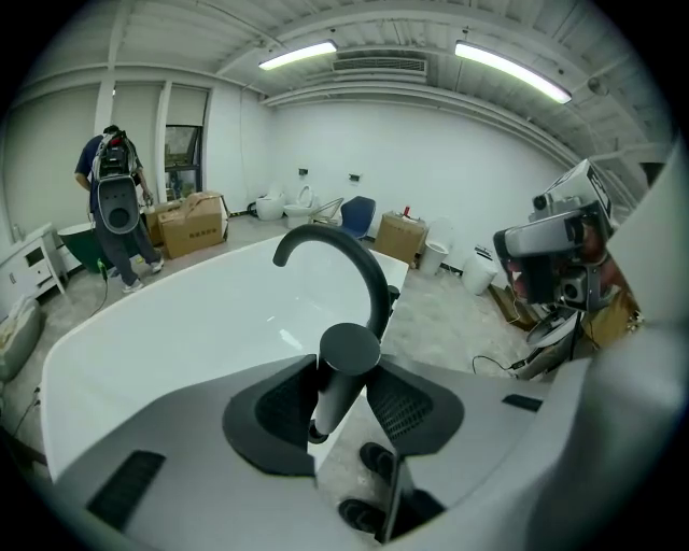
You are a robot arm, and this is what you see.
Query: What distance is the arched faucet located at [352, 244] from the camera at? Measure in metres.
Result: 0.176 metres
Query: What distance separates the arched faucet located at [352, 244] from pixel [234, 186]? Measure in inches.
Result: 150.6 inches
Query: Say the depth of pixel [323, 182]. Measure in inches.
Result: 114.1 inches
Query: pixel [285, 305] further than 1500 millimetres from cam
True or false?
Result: false
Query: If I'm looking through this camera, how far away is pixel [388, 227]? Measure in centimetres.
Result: 202.4 centimetres
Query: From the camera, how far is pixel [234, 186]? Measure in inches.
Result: 107.7 inches
